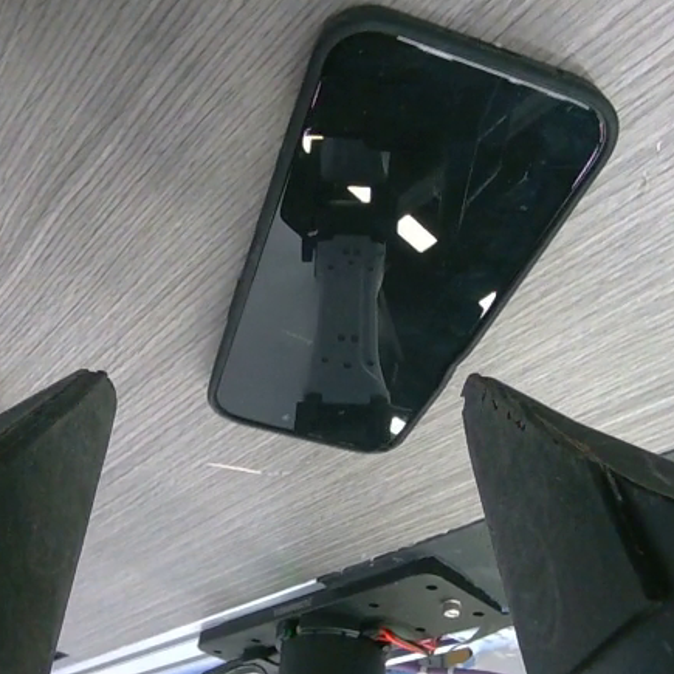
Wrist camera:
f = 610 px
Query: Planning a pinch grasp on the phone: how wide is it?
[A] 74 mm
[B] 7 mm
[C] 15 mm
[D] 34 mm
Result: A
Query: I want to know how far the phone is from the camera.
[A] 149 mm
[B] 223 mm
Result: A
